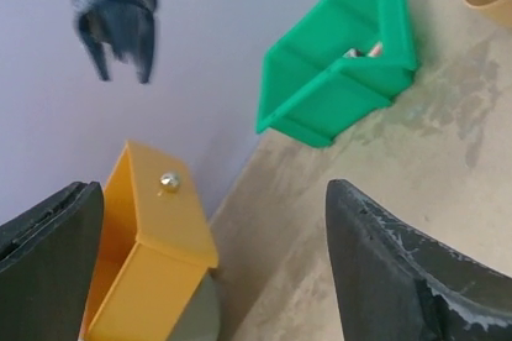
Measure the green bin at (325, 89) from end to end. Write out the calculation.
Physical size ≈ 18.3 cm
Endpoints: (275, 129), (406, 3)
Size in the image = √((406 − 275)² + (129 − 3)²) = 182 px
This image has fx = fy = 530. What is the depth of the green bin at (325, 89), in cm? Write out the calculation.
Depth = focal length × physical size ÷ size in the image = 530 × 18.3 ÷ 182 = 53.3 cm
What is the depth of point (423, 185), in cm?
43.7
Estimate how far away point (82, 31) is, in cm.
16.1
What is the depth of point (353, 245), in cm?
11.3
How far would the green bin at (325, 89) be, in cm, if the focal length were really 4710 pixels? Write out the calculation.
Depth = focal length × physical size ÷ size in the image = 4710 × 18.3 ÷ 182 = 473.6 cm
